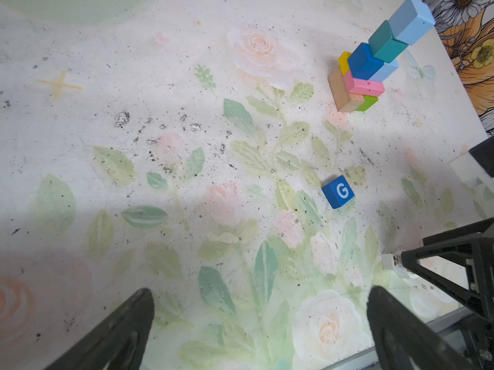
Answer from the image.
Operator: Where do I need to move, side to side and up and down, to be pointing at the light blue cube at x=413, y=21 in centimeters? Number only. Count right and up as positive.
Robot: 17.3, 12.1
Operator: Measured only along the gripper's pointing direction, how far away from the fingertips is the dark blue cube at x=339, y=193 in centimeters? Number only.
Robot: 17.2
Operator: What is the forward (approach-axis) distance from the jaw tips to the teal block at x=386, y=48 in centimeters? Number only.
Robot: 25.3
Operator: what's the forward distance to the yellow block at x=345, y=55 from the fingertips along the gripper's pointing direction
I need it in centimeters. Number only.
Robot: 30.3
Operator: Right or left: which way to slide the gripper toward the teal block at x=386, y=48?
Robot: right
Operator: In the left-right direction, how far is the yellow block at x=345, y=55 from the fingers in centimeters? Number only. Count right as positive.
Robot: 12.8
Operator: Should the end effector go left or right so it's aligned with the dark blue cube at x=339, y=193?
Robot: right
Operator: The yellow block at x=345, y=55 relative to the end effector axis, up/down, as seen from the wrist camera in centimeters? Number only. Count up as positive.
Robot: 9.0
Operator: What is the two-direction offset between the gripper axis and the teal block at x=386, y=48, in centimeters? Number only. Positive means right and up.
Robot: 16.2, 9.7
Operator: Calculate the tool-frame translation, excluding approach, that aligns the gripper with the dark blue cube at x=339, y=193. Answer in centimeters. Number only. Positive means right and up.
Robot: 9.7, -5.3
